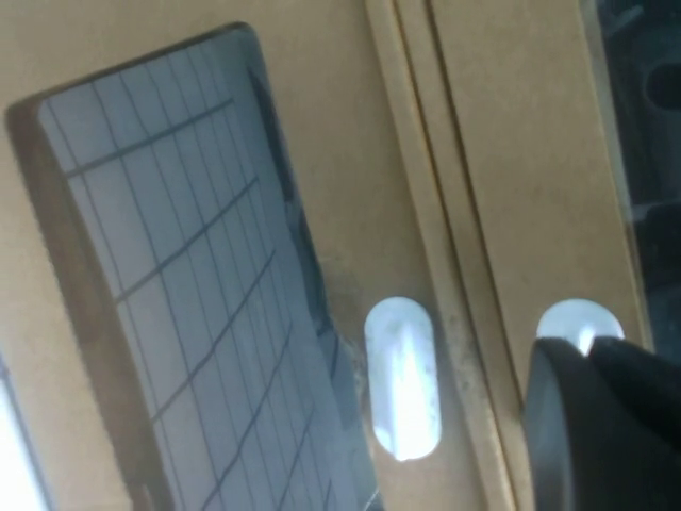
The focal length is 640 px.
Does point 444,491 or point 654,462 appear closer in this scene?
point 654,462

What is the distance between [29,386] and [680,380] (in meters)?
0.17

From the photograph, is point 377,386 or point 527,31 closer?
point 527,31

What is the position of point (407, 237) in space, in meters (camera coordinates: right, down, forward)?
(0.017, -0.006, 0.146)

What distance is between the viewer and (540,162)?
0.13 meters

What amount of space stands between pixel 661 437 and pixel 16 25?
168mm

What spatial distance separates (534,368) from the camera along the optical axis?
0.391 feet

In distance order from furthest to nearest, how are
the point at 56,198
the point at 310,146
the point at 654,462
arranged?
the point at 56,198 > the point at 310,146 > the point at 654,462

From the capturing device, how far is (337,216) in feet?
0.49

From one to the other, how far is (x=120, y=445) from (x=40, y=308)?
0.04 meters

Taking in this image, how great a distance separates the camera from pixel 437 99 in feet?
0.43

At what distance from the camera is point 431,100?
133mm

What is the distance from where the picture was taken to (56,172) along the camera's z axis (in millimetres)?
177

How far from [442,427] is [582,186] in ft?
0.21

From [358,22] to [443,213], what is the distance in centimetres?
4.4

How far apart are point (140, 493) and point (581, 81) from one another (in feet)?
0.52

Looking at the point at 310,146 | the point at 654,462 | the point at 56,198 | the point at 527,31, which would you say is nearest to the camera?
the point at 654,462

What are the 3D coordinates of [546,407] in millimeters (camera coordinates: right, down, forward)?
(36, 24, 109)

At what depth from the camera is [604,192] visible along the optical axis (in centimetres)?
12.5

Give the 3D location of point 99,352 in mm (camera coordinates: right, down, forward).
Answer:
(-66, 26, 183)

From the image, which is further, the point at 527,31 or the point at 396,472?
the point at 396,472

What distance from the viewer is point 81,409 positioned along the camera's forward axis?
0.18 meters

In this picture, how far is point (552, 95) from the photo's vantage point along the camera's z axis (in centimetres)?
12.3
